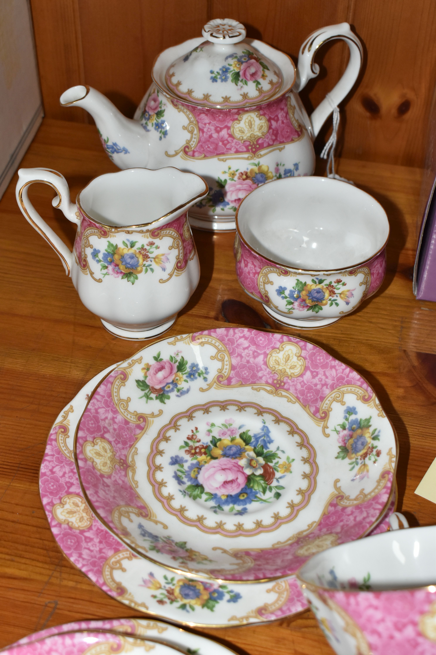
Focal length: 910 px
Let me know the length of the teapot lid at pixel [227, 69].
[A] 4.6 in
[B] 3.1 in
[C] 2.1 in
B
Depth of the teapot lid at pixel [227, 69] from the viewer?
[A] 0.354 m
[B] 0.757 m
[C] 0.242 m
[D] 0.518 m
D
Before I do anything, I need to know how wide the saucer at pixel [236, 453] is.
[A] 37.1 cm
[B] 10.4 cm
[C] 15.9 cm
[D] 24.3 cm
C
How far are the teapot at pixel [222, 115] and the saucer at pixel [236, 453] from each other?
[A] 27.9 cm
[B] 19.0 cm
B
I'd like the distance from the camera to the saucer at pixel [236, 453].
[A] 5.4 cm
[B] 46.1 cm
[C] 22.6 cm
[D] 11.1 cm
B
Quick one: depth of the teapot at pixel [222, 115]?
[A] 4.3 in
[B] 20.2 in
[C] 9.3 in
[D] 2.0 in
B
